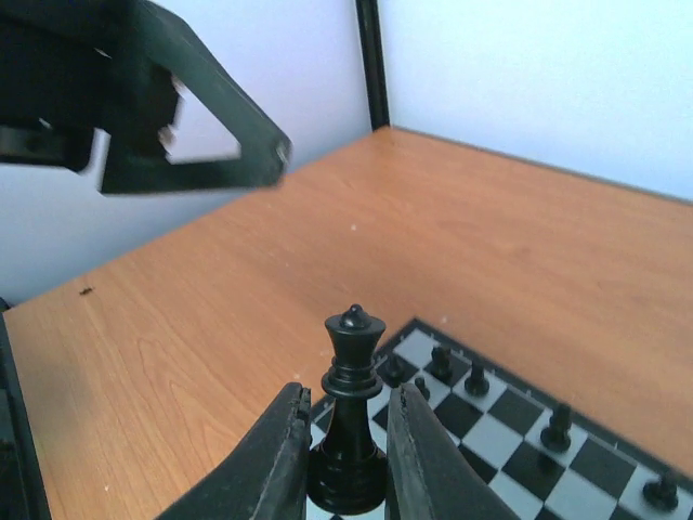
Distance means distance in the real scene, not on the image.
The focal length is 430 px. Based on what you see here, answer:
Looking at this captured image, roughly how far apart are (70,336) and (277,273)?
25.1cm

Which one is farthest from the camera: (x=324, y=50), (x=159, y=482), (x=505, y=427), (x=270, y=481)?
(x=324, y=50)

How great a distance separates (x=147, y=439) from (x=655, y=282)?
1.668 ft

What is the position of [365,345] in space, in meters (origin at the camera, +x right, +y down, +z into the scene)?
(0.004, 0.018, 0.089)

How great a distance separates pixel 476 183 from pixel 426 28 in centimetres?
30.3

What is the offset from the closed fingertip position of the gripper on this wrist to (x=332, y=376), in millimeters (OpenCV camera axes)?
(-4, -7, -4)

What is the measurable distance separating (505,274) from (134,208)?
1.796 feet

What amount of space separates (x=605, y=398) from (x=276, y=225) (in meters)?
0.448

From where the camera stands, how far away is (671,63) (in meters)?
0.493

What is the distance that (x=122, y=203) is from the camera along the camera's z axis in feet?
2.106

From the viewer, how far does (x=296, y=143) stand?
0.808 metres

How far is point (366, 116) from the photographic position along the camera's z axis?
89.7 cm

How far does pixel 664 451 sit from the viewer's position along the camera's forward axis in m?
0.298

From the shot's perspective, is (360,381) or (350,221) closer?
(360,381)

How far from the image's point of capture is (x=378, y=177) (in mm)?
691

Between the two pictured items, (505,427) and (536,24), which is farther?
(536,24)

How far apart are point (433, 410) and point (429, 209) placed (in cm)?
32.3

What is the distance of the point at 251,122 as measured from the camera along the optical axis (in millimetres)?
124

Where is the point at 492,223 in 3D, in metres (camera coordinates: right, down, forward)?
(0.188, -0.044, 0.544)

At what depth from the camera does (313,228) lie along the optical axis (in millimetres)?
598

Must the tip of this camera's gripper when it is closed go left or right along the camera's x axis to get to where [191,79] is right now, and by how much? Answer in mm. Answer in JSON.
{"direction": "left", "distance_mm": 50}

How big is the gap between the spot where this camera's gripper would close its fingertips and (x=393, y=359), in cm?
29.0

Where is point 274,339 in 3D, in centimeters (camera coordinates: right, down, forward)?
(-7.4, 8.5, 44.0)

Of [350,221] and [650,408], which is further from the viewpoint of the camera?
[350,221]

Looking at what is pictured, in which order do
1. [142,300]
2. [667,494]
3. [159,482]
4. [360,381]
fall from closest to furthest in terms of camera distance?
[360,381] < [667,494] < [159,482] < [142,300]

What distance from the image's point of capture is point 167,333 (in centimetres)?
47.2

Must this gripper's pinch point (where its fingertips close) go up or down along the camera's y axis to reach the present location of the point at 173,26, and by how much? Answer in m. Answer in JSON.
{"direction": "up", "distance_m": 0.107}
